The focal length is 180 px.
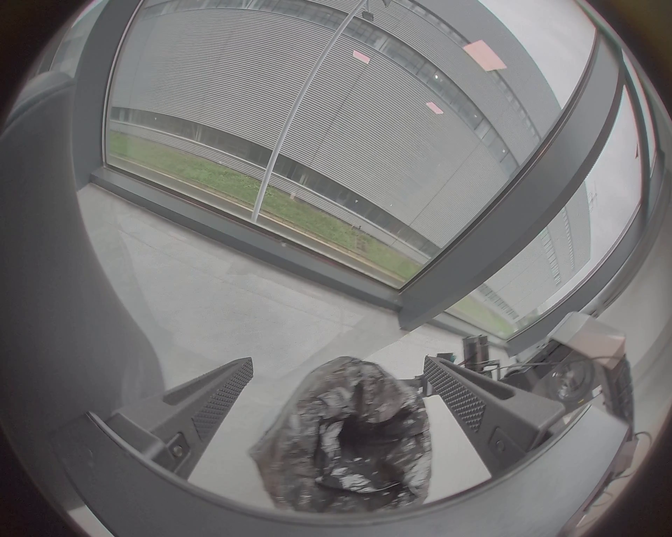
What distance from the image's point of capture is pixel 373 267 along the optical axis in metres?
0.683

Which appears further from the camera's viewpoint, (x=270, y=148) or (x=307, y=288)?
(x=307, y=288)

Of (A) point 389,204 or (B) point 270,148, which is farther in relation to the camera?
(A) point 389,204

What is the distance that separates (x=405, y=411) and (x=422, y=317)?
1.500ft

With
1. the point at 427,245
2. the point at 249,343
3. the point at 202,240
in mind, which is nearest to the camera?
the point at 249,343

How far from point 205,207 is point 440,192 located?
748mm

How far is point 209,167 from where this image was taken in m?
0.432

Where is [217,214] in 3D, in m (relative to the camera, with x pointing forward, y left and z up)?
(0.521, 0.392, 0.182)

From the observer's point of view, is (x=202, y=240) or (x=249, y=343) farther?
(x=202, y=240)

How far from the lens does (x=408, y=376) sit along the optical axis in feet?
1.800

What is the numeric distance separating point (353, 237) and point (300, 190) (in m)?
0.227

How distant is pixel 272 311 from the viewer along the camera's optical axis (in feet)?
1.541

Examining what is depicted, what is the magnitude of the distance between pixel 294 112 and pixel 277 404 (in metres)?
0.674

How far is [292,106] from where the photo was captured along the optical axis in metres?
0.339

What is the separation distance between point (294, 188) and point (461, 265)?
1.886ft

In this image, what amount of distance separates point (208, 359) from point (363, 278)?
21.92 inches

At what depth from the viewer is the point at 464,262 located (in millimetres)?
520

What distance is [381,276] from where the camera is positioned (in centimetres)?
71.1

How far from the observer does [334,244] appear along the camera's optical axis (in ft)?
2.021

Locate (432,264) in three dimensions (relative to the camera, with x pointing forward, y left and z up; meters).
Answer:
(0.643, -0.369, 0.019)

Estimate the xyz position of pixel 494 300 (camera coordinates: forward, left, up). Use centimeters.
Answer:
(86.7, -95.0, -18.6)

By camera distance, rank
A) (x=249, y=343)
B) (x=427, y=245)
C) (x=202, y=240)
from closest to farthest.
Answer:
(x=249, y=343), (x=202, y=240), (x=427, y=245)

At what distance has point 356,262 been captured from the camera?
666mm
